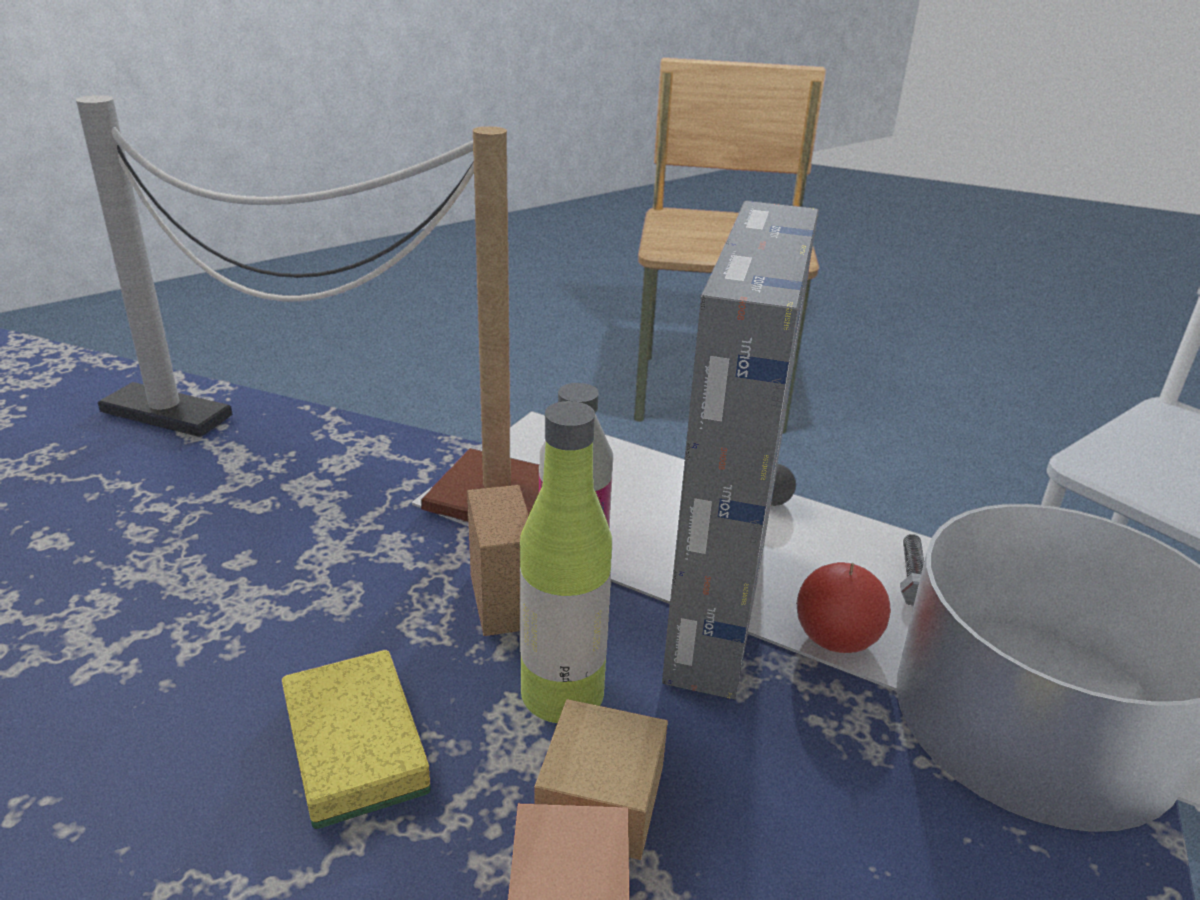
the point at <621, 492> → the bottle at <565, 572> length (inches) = 13
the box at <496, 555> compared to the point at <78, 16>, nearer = box at <496, 555>
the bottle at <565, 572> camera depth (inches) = 23
